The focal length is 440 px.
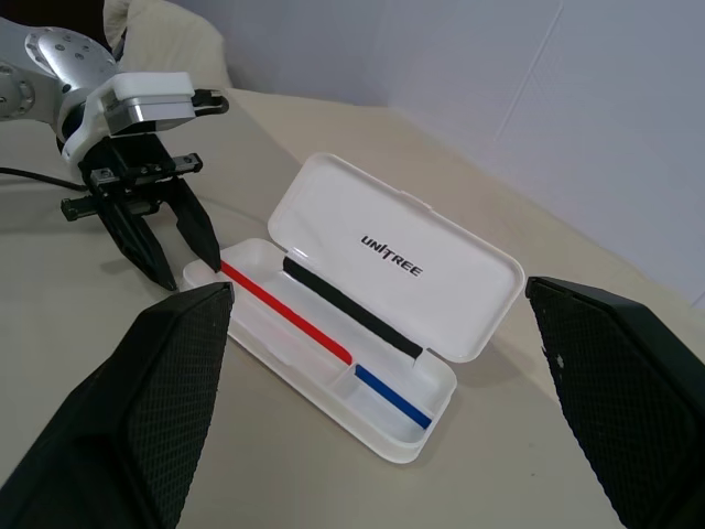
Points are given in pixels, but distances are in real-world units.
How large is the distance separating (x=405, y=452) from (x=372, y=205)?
184mm

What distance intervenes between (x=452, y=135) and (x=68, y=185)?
693 mm

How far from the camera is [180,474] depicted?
7.0 cm

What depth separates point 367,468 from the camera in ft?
0.796

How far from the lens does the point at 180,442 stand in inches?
2.75

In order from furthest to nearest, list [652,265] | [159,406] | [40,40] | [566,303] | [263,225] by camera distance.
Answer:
[652,265] > [263,225] > [40,40] > [566,303] > [159,406]

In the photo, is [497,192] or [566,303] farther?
[497,192]

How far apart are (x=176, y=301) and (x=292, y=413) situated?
19.4cm

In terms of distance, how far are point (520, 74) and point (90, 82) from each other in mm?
690

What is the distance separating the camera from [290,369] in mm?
269

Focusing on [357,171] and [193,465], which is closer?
[193,465]

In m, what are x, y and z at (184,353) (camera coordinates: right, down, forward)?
(-0.028, 0.015, 0.073)

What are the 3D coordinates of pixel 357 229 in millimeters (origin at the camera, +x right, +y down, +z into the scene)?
(7, -27, 349)

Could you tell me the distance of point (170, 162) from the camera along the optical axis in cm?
31.2

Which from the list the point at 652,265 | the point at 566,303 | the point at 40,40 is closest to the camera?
the point at 566,303

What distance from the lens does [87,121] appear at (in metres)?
0.265

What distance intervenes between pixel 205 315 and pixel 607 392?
0.240 feet

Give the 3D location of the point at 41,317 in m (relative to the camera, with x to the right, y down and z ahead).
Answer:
(-0.188, 0.034, 0.261)

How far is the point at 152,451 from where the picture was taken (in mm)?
61

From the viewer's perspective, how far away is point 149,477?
0.197 feet

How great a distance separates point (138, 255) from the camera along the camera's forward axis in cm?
28.8

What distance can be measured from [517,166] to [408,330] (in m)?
0.562

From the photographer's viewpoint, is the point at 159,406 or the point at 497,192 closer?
the point at 159,406
